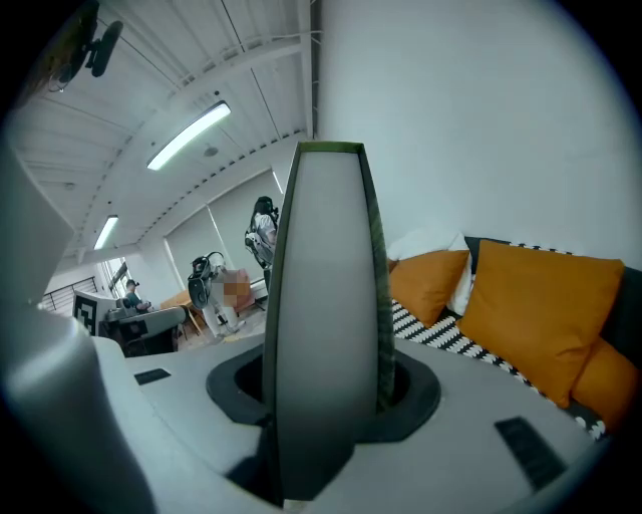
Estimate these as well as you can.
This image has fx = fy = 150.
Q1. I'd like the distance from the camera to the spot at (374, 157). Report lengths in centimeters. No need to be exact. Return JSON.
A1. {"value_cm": 120}

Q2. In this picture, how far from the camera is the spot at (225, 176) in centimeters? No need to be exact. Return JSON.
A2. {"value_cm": 262}

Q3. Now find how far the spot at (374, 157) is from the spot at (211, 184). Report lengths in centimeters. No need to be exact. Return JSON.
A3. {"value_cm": 322}

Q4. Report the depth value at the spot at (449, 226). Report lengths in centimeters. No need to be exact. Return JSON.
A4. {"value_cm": 74}

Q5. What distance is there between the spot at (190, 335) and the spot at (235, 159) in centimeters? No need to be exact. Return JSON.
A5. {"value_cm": 381}

